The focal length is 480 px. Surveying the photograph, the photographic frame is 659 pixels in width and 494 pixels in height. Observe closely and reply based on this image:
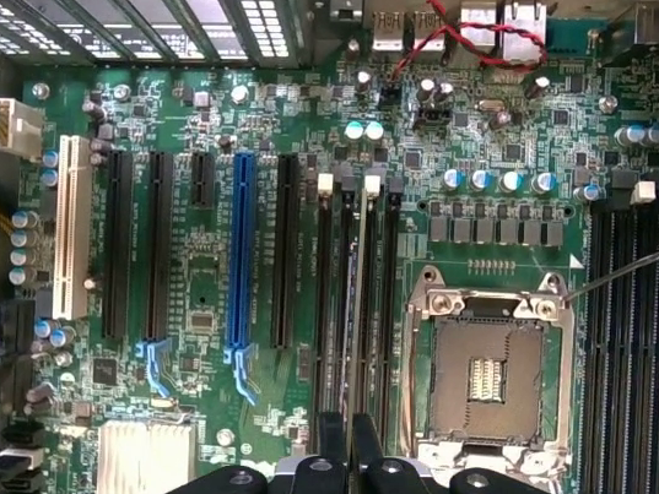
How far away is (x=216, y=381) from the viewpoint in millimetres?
231

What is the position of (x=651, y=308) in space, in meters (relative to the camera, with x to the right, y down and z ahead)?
(0.144, 0.028, 0.222)

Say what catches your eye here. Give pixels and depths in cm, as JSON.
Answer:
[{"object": "empty processor socket", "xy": [491, 376], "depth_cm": 22.8}, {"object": "white latches", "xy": [327, 180], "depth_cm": 21.1}, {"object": "motherboard", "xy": [201, 277], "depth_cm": 23.2}]

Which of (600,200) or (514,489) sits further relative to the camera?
(600,200)

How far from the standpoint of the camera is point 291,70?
23.1 cm

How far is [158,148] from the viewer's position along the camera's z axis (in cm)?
23.2

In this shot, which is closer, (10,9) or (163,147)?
(10,9)

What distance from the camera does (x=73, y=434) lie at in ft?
0.762

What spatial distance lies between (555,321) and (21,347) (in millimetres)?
250

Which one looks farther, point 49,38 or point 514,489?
point 49,38

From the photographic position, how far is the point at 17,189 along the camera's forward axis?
0.233 metres

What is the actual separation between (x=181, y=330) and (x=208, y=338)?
0.55 inches

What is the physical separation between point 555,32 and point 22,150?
0.250 metres

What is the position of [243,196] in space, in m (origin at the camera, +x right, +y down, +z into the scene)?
(-0.040, -0.023, 0.222)

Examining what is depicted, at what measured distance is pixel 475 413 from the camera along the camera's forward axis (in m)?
0.227

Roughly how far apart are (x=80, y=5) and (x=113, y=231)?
0.319 ft

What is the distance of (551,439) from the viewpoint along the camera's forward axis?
0.226 meters

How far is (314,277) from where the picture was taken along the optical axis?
22.9 centimetres
